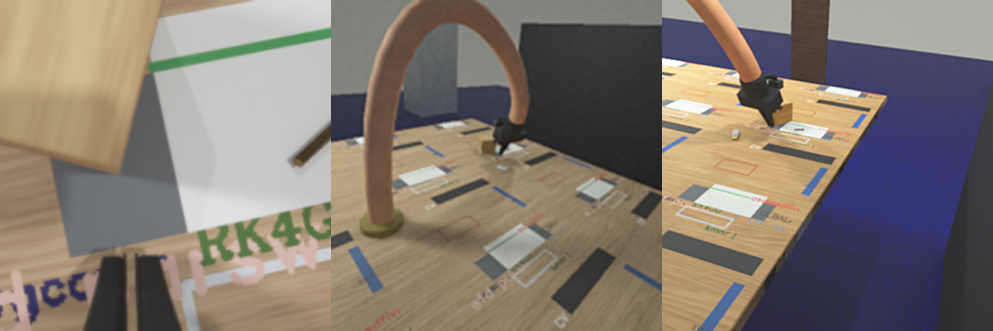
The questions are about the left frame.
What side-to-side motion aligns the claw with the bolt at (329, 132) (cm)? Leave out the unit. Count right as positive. +6.6
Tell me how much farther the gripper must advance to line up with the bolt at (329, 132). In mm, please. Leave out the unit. 24
